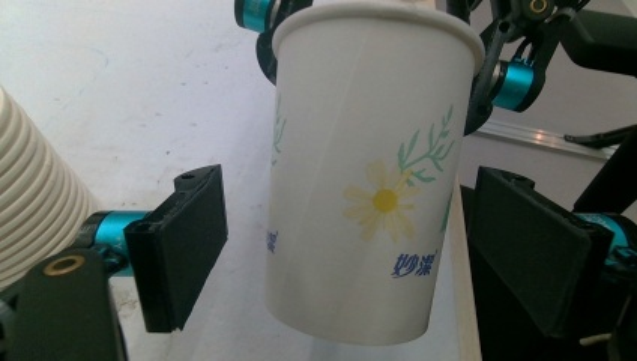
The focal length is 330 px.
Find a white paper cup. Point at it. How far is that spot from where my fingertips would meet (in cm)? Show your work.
Where the fingertips would meet: at (346, 201), depth ≈ 11.4 cm
White paper cup: at (379, 57), depth ≈ 6.5 cm
Ahead = object depth - fingertip depth = 6.5 - 11.4 = -4.9 cm
Right of the fingertips ≈ 0.3 cm
Down from the fingertips ≈ -3.2 cm
Total distance = √(ahead² + right² + down²) = √((-4.9)² + 0.3² + (-3.2)²) = 5.9 cm
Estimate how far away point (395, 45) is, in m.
0.065
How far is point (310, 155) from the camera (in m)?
0.070
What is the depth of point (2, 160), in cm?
12.0
